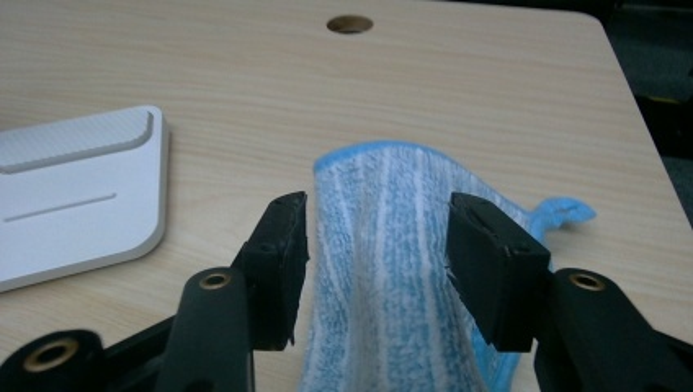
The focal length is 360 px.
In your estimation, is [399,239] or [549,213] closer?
[399,239]

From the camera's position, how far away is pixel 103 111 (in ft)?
0.911

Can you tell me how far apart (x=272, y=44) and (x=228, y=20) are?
0.084 meters

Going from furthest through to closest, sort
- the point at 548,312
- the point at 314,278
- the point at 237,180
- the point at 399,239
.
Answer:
the point at 237,180, the point at 314,278, the point at 399,239, the point at 548,312

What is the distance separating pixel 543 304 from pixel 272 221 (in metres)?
0.059

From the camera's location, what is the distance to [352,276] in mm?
143

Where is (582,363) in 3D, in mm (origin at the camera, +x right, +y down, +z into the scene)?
(33, 24, 50)

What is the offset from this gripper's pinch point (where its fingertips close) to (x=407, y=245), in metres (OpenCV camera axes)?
(0.013, 0.011, 0.014)

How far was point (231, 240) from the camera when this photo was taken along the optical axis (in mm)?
193

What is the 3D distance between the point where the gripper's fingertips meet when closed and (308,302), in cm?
7.7

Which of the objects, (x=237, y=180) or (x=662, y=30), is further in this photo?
(x=662, y=30)

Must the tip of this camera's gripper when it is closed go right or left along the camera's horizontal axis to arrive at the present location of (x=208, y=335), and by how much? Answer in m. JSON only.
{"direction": "left", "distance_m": 0.029}

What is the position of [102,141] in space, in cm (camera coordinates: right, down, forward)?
(-15.3, -3.4, 22.1)

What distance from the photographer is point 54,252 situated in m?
0.175

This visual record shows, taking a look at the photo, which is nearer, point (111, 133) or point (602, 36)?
point (111, 133)

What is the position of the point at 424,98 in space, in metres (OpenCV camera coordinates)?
(0.061, -0.075, 0.276)

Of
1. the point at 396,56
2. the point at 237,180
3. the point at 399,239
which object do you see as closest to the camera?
the point at 399,239

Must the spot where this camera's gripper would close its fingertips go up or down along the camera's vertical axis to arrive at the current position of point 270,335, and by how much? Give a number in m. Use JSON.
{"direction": "down", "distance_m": 0.023}

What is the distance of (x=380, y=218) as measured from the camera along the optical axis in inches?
5.35

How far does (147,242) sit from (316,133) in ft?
0.416

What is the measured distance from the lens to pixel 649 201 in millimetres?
202

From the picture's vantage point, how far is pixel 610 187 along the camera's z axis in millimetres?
210

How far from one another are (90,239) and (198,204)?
5.5 centimetres

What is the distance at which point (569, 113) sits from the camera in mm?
257

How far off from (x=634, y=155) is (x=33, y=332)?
34.8 centimetres

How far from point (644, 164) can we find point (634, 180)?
0.063 ft

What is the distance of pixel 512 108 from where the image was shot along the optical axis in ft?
0.865
